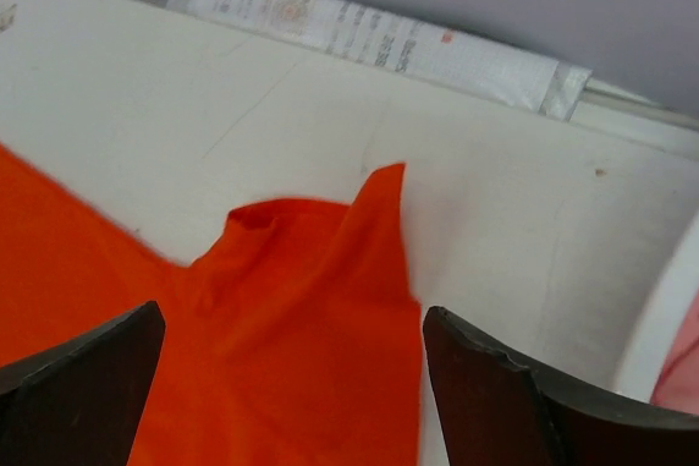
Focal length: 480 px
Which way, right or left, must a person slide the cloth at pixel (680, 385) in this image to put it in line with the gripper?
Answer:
left
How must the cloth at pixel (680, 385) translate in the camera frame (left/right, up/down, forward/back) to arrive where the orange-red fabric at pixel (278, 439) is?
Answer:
left 0.157 m / down 0.064 m / forward 0.123 m
